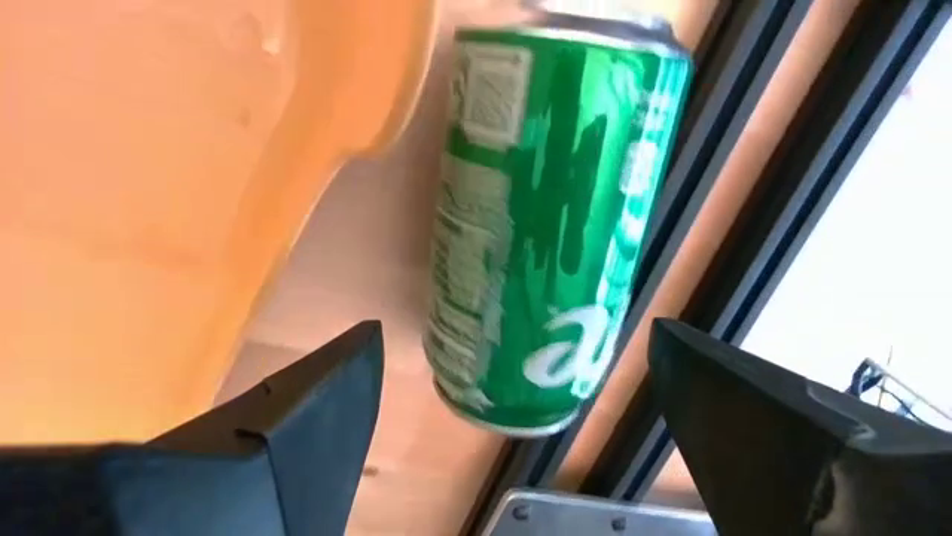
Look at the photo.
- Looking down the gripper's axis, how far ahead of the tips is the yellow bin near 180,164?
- 0.058 meters in the pointing direction.
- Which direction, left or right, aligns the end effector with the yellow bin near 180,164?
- left
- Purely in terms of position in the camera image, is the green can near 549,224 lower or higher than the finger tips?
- The green can near 549,224 is higher in the camera image.
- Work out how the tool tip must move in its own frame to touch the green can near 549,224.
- Shift 0.007 meters right, 0.025 meters up and 0.014 meters forward.
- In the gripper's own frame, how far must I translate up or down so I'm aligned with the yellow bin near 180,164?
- Move the gripper 0.033 meters up.
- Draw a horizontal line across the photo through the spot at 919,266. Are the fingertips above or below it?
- The fingertips appear below the spot at 919,266 in the photo.
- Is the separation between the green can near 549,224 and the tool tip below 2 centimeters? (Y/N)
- N
